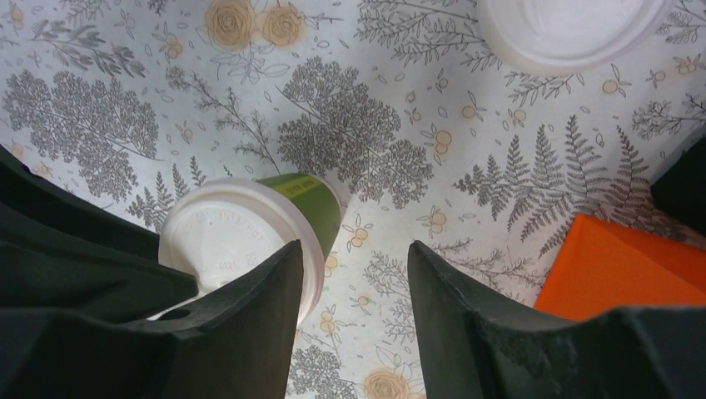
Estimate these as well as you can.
depth offset the spot at (404, 345) relative to the spot at (557, 197) - 2.0 inches
the spot at (650, 117) camera range - 9.0 inches
the spot at (201, 20) depth - 10.6 inches
proximity winner the spot at (630, 242) vs the spot at (216, 29) - The spot at (630, 242)
